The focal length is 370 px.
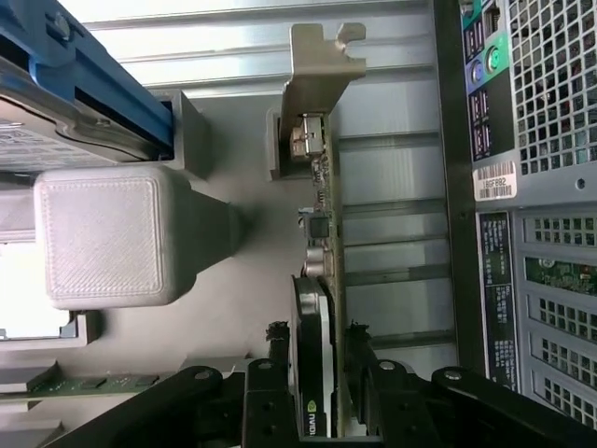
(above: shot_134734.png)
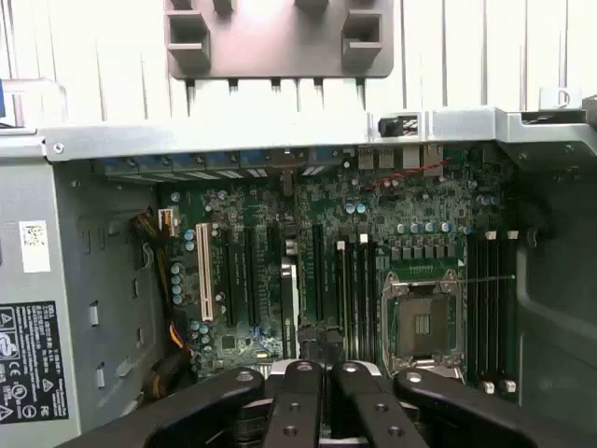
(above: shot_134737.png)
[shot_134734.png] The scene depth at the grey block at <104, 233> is 7.0 cm.
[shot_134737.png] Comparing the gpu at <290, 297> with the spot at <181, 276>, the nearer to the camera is the gpu at <290, 297>.
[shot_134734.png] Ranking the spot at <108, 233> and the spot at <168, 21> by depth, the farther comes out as the spot at <168, 21>.
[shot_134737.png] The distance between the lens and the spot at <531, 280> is 32.9 cm.
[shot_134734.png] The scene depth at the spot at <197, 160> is 19.0 cm.
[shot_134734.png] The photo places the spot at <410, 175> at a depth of 21.6 cm.
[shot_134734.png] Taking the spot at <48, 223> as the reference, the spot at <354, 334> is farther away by 7.0 cm.
